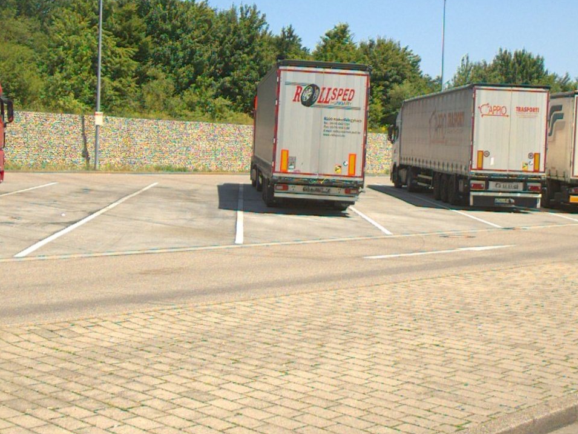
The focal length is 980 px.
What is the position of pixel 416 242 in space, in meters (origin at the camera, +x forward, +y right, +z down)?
(19.61, 2.54, 0.49)

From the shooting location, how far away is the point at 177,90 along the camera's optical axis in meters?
56.5

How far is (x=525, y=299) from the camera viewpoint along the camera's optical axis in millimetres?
10589

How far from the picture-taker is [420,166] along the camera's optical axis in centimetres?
4317

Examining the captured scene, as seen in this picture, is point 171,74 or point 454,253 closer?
point 454,253

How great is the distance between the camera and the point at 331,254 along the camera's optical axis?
1679 cm

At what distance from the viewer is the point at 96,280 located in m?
12.4

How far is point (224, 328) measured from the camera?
8.17m

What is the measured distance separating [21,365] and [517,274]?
7820 mm

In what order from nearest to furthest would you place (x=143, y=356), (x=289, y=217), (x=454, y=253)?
(x=143, y=356)
(x=454, y=253)
(x=289, y=217)

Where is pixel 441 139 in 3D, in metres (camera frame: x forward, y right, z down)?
(36.84, 5.74, -2.77)

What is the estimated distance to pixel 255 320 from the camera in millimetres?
8631

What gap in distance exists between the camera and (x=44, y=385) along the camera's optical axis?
238 inches

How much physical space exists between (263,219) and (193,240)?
5499 millimetres

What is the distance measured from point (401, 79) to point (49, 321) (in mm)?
65335

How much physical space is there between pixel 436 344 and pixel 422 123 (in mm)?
33280

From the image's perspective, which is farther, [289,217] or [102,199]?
[102,199]

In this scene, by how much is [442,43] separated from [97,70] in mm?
27726

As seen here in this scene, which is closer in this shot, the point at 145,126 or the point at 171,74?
the point at 145,126

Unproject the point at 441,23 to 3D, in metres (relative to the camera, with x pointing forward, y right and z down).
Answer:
(68.96, 10.81, -13.01)

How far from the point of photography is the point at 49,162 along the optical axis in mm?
46162

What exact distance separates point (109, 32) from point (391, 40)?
27487 millimetres

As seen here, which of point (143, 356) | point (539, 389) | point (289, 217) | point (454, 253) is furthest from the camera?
point (289, 217)
